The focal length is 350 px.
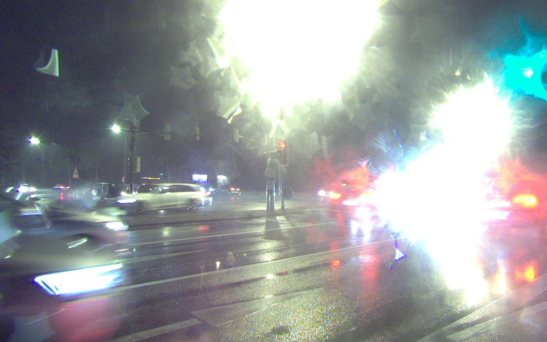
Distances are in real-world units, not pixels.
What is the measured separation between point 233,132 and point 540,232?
85.7 feet

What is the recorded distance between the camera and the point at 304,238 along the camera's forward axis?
873 cm

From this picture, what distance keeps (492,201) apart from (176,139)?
57076 millimetres

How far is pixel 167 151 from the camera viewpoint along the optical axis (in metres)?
60.1

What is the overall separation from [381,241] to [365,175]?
3094 millimetres

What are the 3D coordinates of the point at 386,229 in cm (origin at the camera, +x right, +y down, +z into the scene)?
(325, 161, 1031)

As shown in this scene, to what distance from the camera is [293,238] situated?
865 centimetres

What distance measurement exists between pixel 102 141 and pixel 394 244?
72.5 metres

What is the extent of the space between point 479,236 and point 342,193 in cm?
378

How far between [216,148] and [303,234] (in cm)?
4589

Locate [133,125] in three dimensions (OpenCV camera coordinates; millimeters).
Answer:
(-10528, -3286, 25774)

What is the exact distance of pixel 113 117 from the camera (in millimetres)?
25034

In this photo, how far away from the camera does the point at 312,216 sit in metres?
14.0

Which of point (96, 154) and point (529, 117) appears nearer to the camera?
point (529, 117)

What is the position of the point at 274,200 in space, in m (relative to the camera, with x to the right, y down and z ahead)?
(0.00, 1.38, 17.32)

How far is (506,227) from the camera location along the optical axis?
10255 mm

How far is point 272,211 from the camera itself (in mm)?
15607

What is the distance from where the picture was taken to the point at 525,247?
812cm

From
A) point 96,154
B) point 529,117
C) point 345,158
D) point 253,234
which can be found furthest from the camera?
point 96,154

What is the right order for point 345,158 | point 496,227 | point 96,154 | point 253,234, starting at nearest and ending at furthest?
point 253,234 → point 496,227 → point 345,158 → point 96,154

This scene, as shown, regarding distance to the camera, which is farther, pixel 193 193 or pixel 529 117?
pixel 193 193

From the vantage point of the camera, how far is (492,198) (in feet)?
33.4

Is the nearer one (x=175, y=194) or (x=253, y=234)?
(x=253, y=234)
